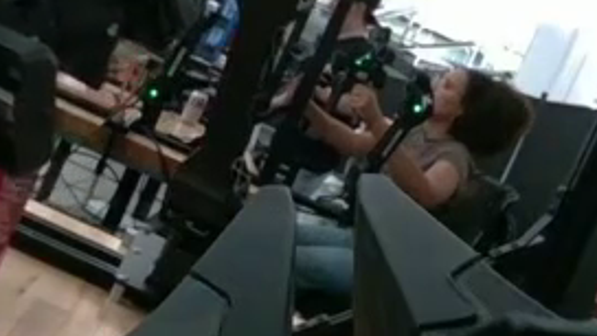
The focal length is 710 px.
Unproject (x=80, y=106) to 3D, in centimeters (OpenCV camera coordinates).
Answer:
(-60.1, -16.8, 189.5)

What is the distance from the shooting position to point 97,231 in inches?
35.18

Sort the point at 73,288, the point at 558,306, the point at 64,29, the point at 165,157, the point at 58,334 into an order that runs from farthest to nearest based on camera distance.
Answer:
1. the point at 165,157
2. the point at 558,306
3. the point at 73,288
4. the point at 58,334
5. the point at 64,29

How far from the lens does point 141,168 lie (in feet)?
6.003

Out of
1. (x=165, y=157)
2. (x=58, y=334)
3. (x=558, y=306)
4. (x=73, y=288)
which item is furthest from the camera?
(x=165, y=157)

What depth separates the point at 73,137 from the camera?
5.896 feet

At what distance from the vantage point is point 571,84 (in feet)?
17.594

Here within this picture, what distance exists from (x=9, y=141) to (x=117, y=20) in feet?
0.455

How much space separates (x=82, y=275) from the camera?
775mm

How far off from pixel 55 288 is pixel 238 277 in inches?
27.34

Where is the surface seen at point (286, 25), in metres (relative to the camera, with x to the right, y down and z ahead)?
(-0.013, -0.141, 0.695)

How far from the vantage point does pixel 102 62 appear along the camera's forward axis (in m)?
0.399

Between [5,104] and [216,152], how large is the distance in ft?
1.622

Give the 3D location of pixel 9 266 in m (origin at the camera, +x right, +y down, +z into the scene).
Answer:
(-0.294, 0.100, 0.710)

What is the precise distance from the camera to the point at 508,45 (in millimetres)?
5554

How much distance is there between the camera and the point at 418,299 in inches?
3.14

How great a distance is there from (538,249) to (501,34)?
5.038 meters

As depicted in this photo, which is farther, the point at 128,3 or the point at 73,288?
the point at 73,288

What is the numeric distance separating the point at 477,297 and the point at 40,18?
1.073 ft

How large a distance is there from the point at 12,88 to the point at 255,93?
1.557ft

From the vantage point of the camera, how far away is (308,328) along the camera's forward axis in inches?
31.90

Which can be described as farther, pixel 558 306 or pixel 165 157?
pixel 165 157

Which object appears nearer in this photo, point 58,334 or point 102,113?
point 58,334
